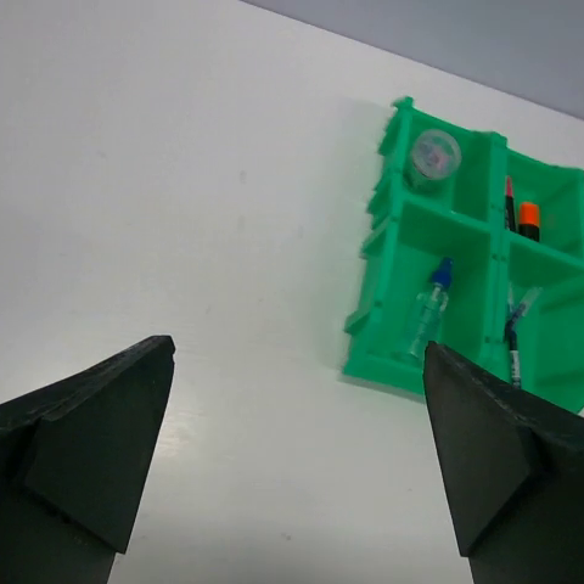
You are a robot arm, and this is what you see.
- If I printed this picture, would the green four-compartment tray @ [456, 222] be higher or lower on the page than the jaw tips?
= higher
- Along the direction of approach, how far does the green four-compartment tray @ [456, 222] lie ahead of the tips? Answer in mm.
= 278
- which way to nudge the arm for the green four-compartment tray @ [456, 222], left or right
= right
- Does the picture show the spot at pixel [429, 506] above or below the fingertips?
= below
